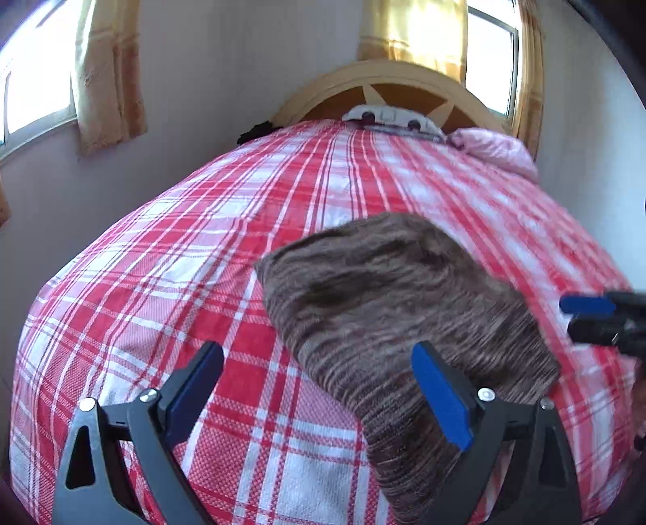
Quick check: how far is the brown striped knitted garment at (396, 303) from the pink pillow at (497, 150)? Round it.
148 cm

I'd like to know the distance between the spot at pixel (489, 179) and the wooden headboard at (388, 85). Round it.
109 cm

From the camera, how far is the pink pillow at (497, 150)? Round it.
99 cm

I'd like to know the distance between the spot at pixel (407, 196) and the spot at pixel (428, 131). Round it.
110 cm

Camera-wise, the wooden headboard at (388, 85) or the spot at pixel (226, 228), which is closer?
the spot at pixel (226, 228)

Tell me how far into the scene the brown striped knitted garment at (396, 303) sits, measured from the camera. Round it.
18 cm

Is the spot at pixel (407, 196) more distant from the camera than 59 cm? Write 1 for yes and 0 for no.
0

